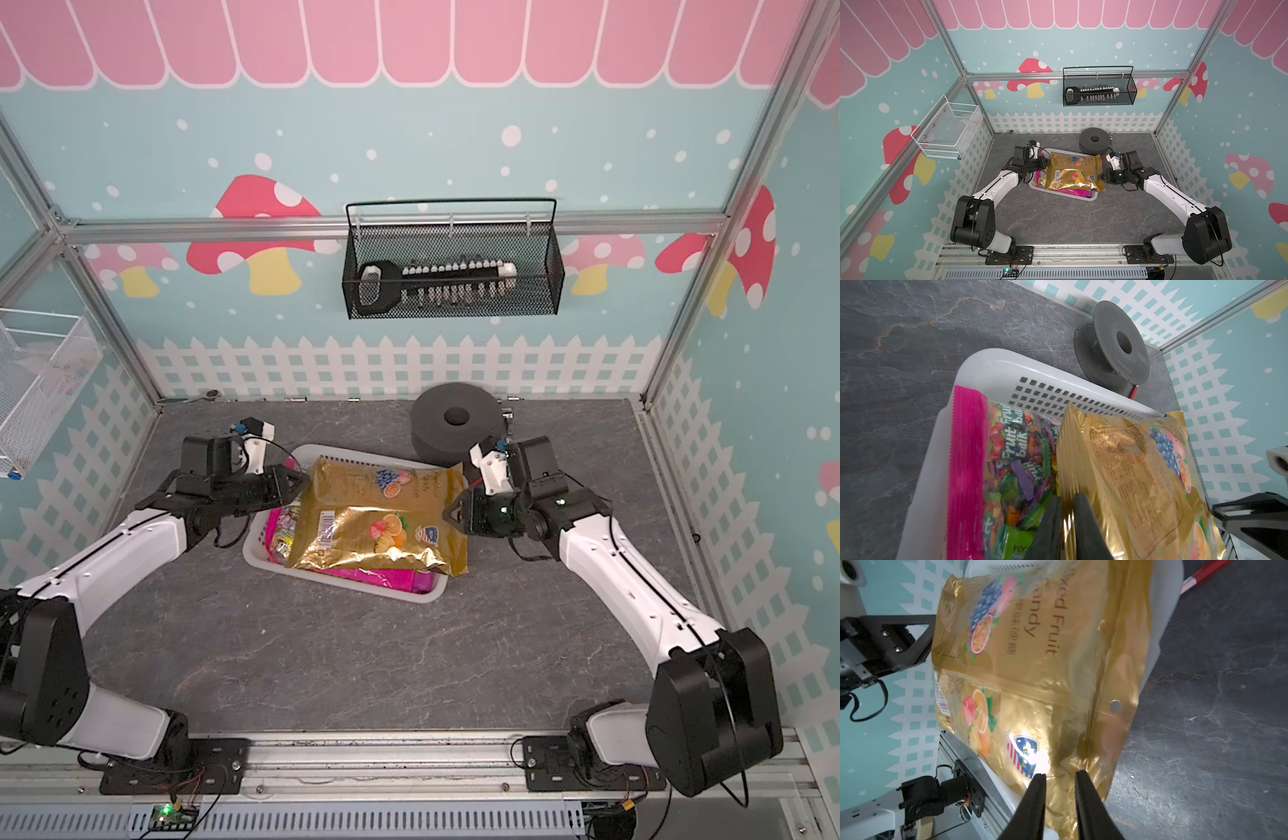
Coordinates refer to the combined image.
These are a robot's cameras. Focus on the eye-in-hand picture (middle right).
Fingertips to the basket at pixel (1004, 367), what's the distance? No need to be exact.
5 in.

